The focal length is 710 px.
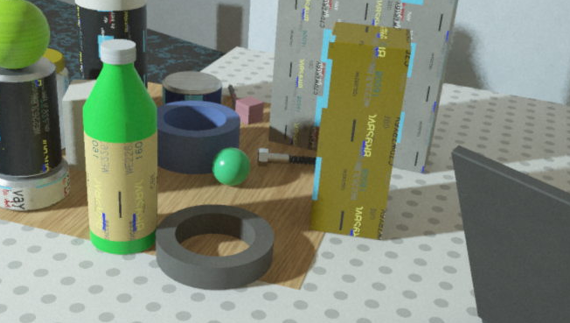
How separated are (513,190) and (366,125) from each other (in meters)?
0.236

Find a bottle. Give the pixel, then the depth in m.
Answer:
(121, 155), 0.623 m

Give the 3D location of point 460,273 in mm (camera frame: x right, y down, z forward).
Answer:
(168, 107, 687)

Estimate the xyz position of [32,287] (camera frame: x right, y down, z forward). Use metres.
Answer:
(-0.221, 0.110, 0.615)

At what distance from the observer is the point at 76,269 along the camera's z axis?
64.4 cm

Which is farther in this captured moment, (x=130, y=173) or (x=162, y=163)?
(x=162, y=163)

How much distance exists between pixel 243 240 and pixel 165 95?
13.86 inches

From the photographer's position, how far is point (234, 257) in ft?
2.089

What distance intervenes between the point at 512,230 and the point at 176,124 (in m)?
0.503

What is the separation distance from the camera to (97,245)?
26.49 inches

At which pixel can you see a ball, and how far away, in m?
[231, 166], 0.782 m

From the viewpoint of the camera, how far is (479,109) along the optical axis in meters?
1.082

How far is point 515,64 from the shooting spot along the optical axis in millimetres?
1217

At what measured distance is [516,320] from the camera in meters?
0.571

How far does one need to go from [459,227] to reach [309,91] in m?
0.246

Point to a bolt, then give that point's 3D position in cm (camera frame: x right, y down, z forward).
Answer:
(282, 158), at (-0.3, -0.3, 85.3)

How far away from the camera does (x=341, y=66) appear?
0.654 m

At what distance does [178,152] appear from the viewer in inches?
32.06

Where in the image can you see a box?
[358,128]
